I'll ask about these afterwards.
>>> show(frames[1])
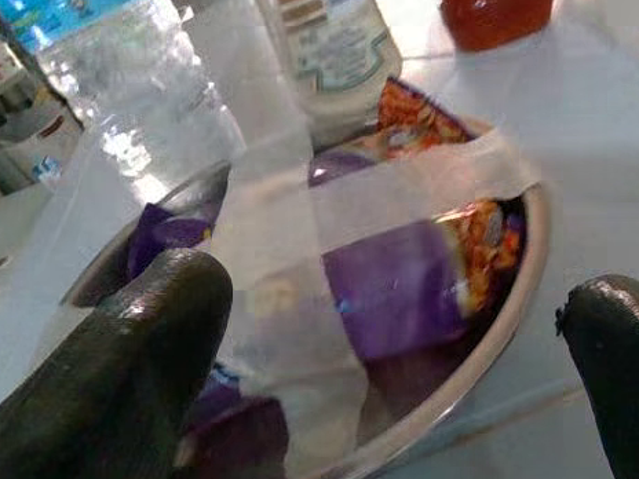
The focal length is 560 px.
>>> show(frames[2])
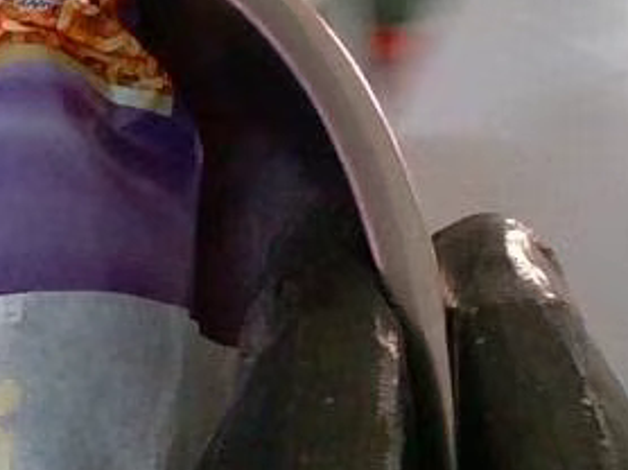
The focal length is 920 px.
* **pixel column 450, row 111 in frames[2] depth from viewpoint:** 320 millimeters.
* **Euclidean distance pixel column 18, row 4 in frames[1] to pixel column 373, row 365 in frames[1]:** 195 millimeters.
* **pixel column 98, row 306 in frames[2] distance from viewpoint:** 102 millimeters.
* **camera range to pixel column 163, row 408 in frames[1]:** 73 millimeters.
